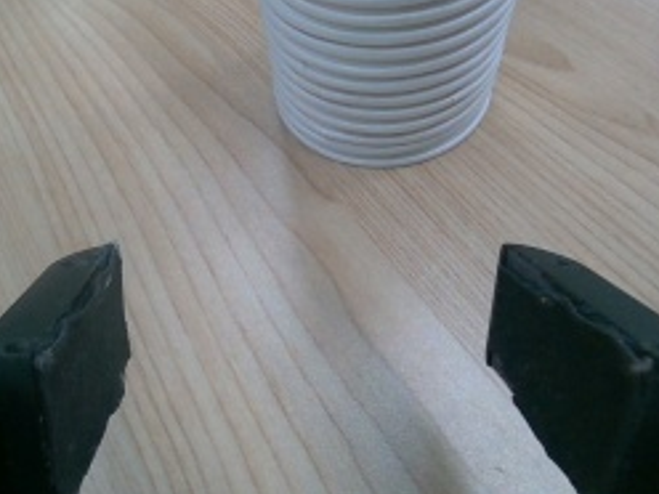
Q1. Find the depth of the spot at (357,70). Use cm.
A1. 15.5 centimeters, roughly.

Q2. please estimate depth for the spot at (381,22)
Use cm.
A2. It's roughly 14.1 centimeters from the lens.

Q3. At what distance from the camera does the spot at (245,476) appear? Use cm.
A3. The depth is 13.7 centimeters.

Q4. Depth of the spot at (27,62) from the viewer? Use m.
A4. Somewhere near 0.220 meters.

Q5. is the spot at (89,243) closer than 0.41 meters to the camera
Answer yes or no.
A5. yes

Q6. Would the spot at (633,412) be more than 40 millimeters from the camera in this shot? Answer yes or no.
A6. yes

